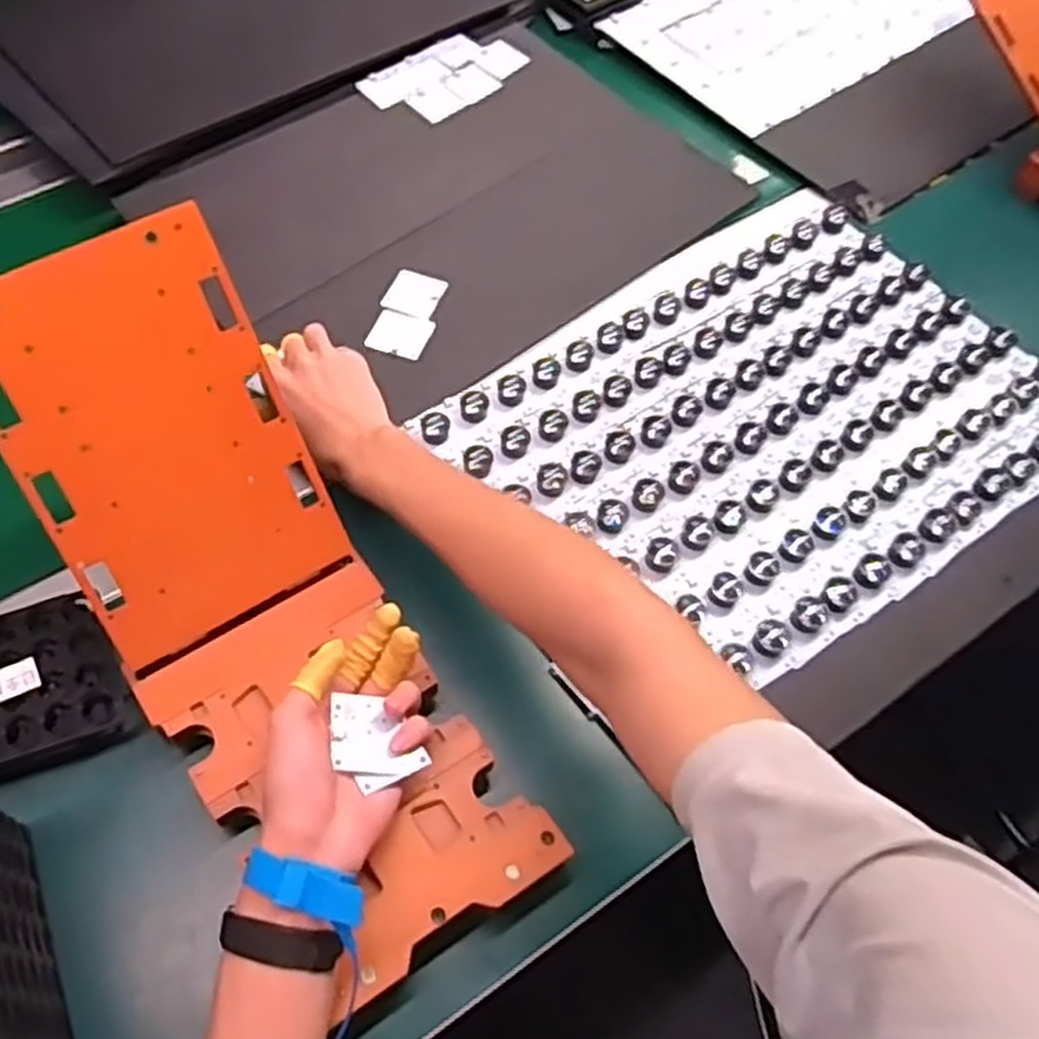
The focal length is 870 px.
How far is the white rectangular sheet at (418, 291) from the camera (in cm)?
77.2
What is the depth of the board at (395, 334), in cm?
74.6
